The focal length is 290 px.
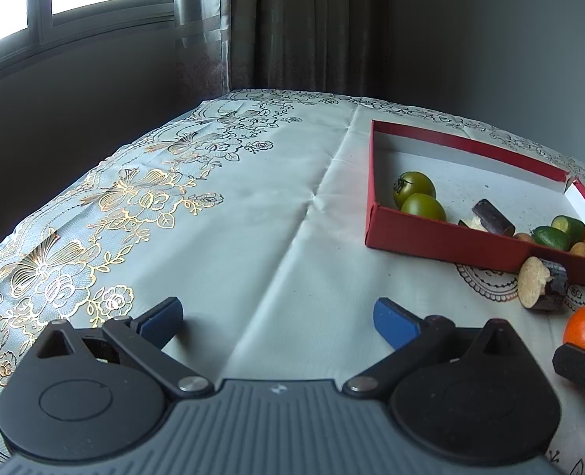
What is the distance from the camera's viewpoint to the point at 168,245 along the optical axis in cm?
19.5

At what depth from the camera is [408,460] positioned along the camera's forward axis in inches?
1.44

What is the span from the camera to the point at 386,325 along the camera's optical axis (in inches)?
5.17

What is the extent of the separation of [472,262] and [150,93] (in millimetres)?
781

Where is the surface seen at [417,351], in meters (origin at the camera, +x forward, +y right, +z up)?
(0.075, 0.037, -0.034)

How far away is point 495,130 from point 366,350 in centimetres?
59.7

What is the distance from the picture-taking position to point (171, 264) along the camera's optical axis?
7.14 inches

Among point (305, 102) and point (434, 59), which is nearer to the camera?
point (305, 102)

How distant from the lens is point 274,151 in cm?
31.9

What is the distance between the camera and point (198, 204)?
0.235 metres

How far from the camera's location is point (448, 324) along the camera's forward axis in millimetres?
92

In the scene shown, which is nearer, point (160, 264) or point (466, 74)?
point (160, 264)

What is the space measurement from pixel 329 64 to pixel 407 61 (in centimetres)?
48.3

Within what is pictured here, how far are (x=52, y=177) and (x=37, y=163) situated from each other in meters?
0.060

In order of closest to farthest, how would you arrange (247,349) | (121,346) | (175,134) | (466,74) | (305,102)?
1. (121,346)
2. (247,349)
3. (175,134)
4. (305,102)
5. (466,74)

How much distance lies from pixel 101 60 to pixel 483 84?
1302 millimetres

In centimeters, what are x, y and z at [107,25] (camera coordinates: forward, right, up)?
(45.3, -44.7, 51.9)

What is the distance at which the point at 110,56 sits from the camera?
19.85 inches

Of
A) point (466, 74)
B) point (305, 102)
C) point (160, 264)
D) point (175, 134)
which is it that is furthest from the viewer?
point (466, 74)

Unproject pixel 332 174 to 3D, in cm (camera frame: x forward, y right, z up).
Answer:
(27.6, 3.9, 6.1)

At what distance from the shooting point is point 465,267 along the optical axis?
0.603 ft

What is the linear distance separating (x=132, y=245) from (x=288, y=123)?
29.0cm

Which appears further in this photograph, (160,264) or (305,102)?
(305,102)
